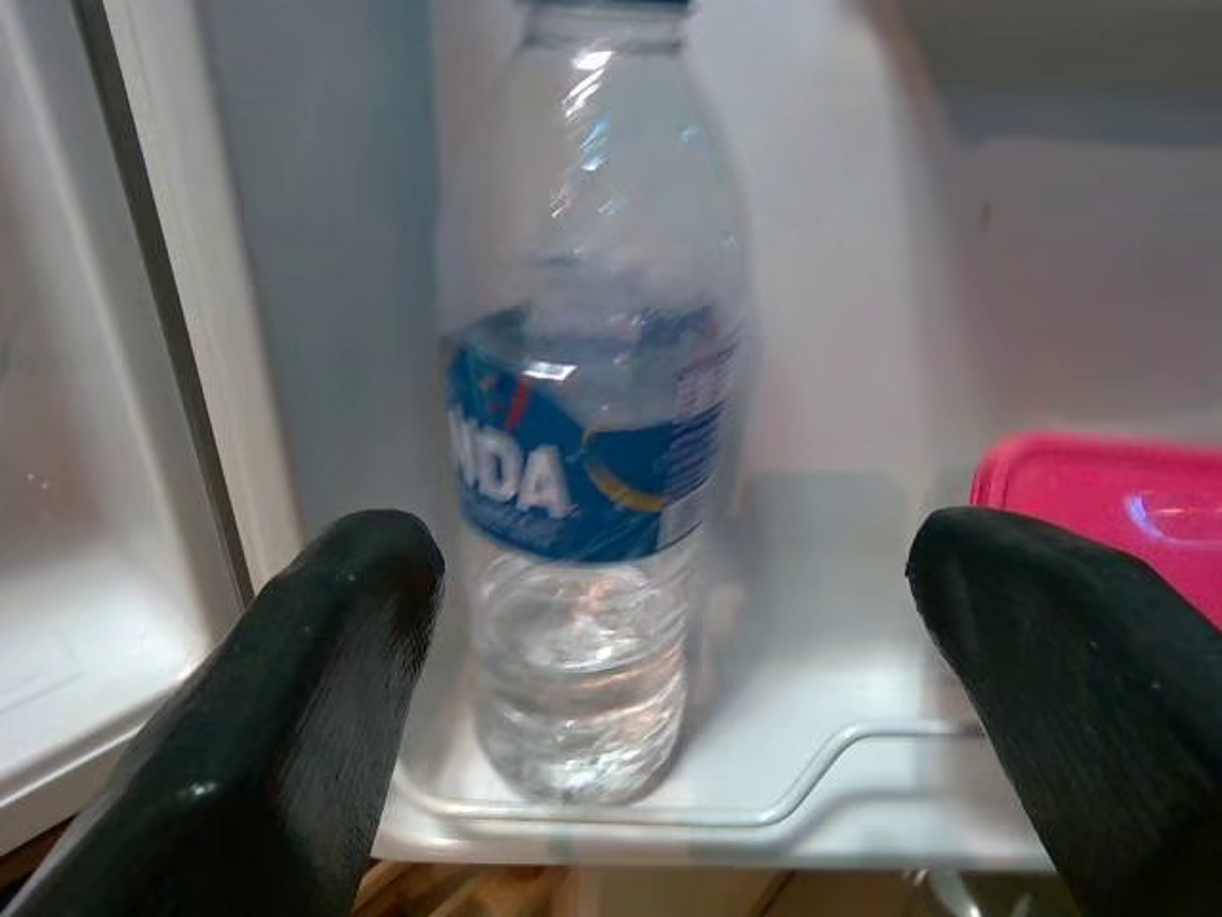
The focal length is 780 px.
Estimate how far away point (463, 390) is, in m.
0.16
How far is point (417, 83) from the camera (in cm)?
15.5
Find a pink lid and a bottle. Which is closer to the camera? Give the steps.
Pink lid: pixel (1142, 497), depth ≈ 16.7 cm
Bottle: pixel (592, 247), depth ≈ 14.5 cm
Comparison: 14.5 < 16.7
Answer: bottle
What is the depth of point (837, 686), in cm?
24.0
